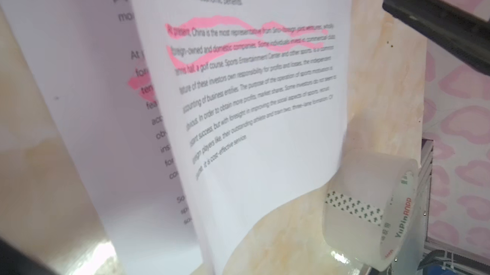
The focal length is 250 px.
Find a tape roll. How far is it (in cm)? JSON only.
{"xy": [372, 185], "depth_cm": 20.9}
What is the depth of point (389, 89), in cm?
27.8
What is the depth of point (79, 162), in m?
0.093
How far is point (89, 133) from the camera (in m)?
0.093
